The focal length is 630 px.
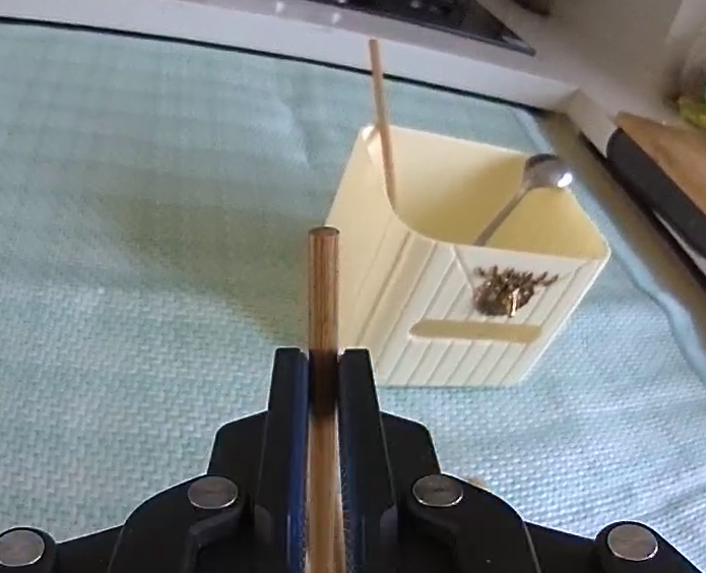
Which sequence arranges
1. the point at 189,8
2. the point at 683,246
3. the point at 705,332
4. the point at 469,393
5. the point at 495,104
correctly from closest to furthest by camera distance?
1. the point at 469,393
2. the point at 705,332
3. the point at 189,8
4. the point at 683,246
5. the point at 495,104

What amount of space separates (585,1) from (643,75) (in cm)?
24.9

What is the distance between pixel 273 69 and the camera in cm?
71.6

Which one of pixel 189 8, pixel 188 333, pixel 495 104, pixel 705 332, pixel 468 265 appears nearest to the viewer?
pixel 468 265

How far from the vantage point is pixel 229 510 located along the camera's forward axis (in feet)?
0.24

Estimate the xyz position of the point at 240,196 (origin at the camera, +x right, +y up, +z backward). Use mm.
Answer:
(-96, 76, -527)

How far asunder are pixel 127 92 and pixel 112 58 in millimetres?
76

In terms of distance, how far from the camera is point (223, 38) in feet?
2.34

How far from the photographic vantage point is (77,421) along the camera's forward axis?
1.068 feet

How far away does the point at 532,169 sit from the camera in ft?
1.50

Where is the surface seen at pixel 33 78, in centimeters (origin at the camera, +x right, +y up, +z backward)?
(-32.8, 20.7, -55.8)

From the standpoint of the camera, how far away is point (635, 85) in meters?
1.04

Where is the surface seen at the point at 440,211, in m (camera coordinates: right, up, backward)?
(0.066, 0.055, -0.468)

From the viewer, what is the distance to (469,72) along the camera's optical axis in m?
0.83

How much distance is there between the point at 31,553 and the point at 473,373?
15.36 inches

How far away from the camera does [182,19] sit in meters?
0.68

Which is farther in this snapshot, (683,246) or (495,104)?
(495,104)

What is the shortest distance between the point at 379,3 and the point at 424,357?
67.0 centimetres

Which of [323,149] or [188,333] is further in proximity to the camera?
[323,149]

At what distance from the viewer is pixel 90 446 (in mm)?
317

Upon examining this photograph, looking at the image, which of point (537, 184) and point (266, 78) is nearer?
point (537, 184)

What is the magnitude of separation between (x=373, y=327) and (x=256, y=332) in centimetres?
8.5

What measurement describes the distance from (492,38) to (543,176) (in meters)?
0.58
